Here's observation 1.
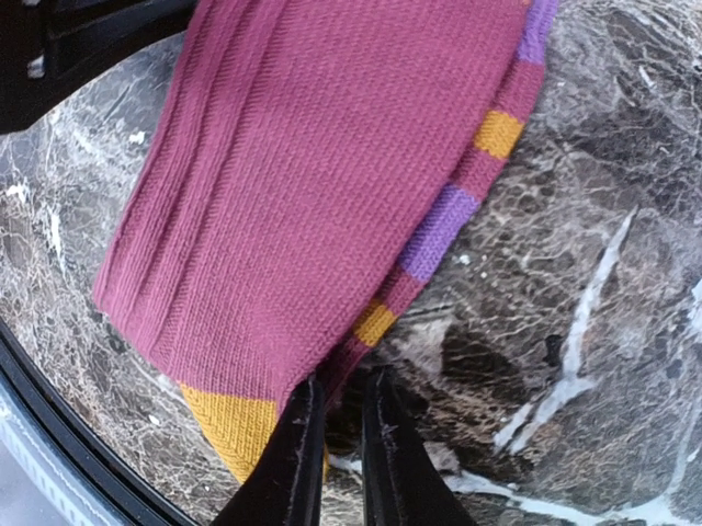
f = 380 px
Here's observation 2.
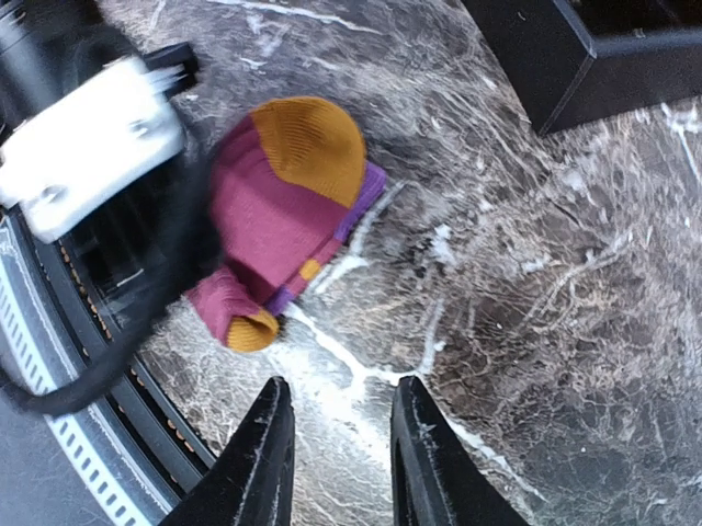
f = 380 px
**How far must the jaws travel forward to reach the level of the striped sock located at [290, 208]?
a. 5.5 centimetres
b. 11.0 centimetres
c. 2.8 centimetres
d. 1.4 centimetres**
b

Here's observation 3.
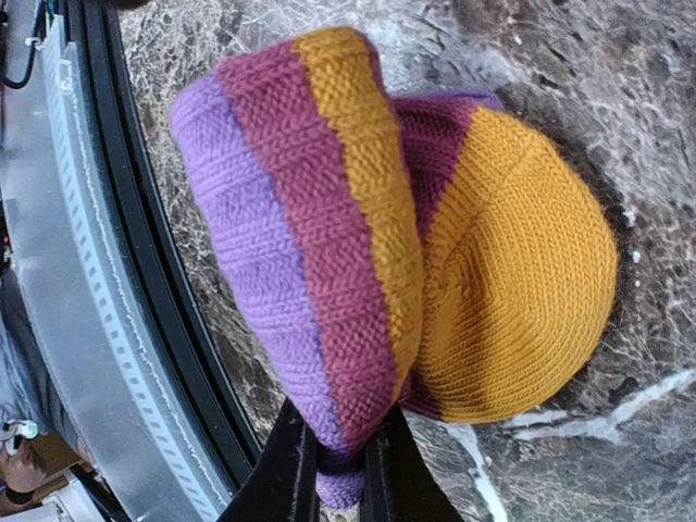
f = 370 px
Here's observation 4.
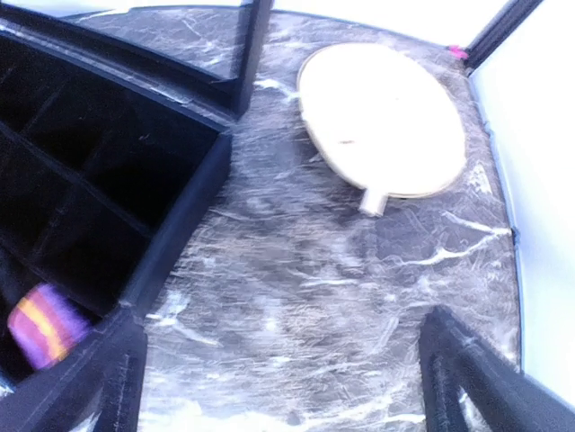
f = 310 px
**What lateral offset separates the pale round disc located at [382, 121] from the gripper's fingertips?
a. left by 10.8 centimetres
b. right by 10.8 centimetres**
b

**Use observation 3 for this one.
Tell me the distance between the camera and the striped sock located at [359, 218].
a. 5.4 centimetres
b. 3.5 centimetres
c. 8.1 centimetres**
a

